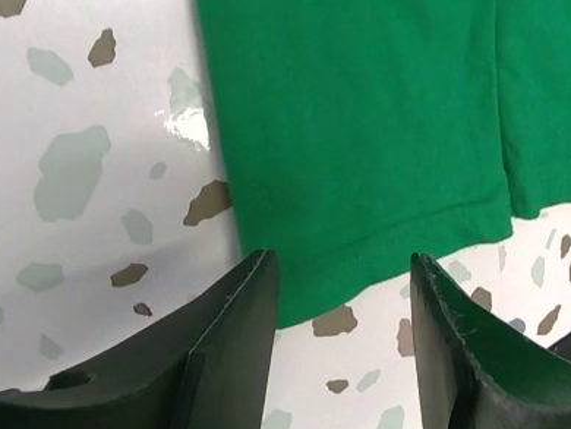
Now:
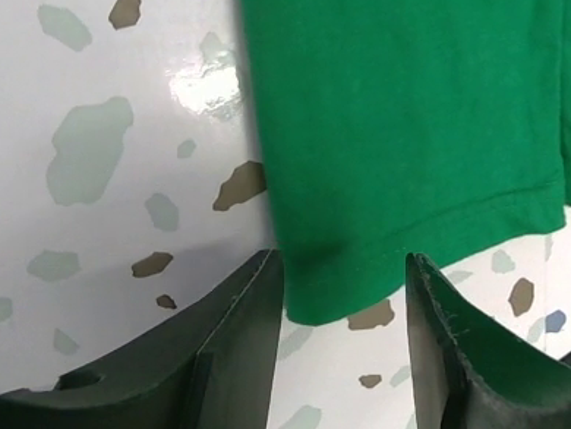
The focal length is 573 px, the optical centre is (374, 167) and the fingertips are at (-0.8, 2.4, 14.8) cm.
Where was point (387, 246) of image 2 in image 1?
[344, 255]
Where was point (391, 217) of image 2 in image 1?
[347, 229]
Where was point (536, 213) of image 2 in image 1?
[484, 223]
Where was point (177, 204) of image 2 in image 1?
[151, 219]
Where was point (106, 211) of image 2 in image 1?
[87, 226]
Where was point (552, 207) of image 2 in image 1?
[499, 218]
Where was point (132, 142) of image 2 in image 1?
[110, 165]
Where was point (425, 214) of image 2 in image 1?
[379, 226]
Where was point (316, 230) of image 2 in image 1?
[279, 241]
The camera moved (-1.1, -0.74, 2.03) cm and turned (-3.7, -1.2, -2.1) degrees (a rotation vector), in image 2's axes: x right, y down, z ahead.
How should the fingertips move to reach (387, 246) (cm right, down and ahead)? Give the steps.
Match in image 1: (344, 255)
Lens distortion: small
Without the rotation = (344, 255) rotated by (3.7, 1.2, 2.1) degrees = (354, 216)
Shift in x = 354 - 387 = -33 px
Pixels from centre = 354 - 374 = -20 px
Depth = (focal length · move right - pixels from centre · move ahead) / shift = (573 · (-1.1) - (-20) · 2.03) / (-33) = (-630.3 - (-40.6)) / (-33) = -589.7 / (-33) = 17.9 cm
Right of the camera = (x - centre x) · depth / focal length = (387 - 374) · 17.9 / 573 = 0.4 cm
Down from the camera = (y - centre y) · depth / focal length = (246 - 167) · 17.9 / 573 = 2.5 cm
Offset = (right, down, depth) - fingertips = (0.4, 2.5, 17.9) - (-0.8, 2.4, 14.8) = (1.2, 0.1, 3.1) cm
Between the fingers? no
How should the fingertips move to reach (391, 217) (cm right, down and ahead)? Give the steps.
Match in image 1: (347, 229)
Lens distortion: small
Without the rotation = (347, 229) rotated by (3.7, 1.2, 2.1) degrees = (358, 191)
Shift in x = 358 - 391 = -33 px
Pixels from centre = 358 - 374 = -16 px
Depth = (focal length · move right - pixels from centre · move ahead) / shift = (573 · (-1.1) - (-16) · 2.03) / (-33) = (-630.3 - (-32.48)) / (-33) = -597.82 / (-33) = 18.1 cm
Right of the camera = (x - centre x) · depth / focal length = (391 - 374) · 18.1 / 573 = 0.5 cm
Down from the camera = (y - centre y) · depth / focal length = (217 - 167) · 18.1 / 573 = 1.6 cm
Offset = (right, down, depth) - fingertips = (0.5, 1.6, 18.1) - (-0.8, 2.4, 14.8) = (1.3, -0.8, 3.3) cm
Between the fingers? no
